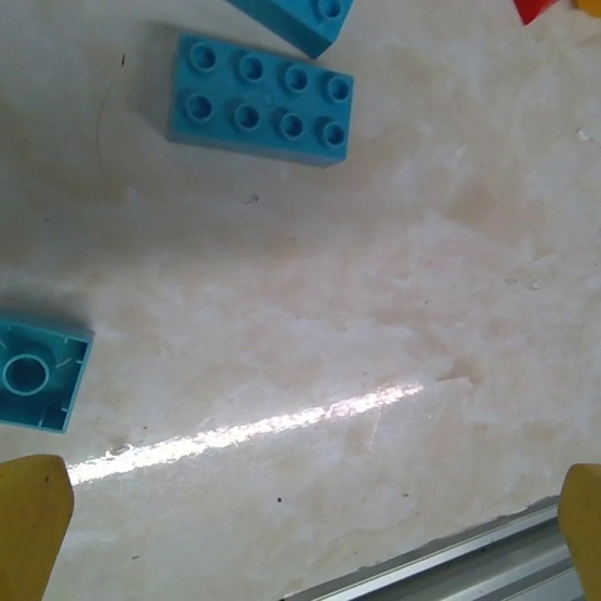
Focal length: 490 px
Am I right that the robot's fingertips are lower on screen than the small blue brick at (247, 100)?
Yes.
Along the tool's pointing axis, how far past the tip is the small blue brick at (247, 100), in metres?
About 0.112 metres along the axis.
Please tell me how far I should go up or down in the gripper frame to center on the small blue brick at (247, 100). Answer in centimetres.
Go 6.1 centimetres up.
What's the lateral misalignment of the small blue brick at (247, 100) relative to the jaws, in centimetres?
Around 2.4 centimetres left.
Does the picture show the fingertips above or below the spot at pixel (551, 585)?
In the picture, the fingertips are above the spot at pixel (551, 585).
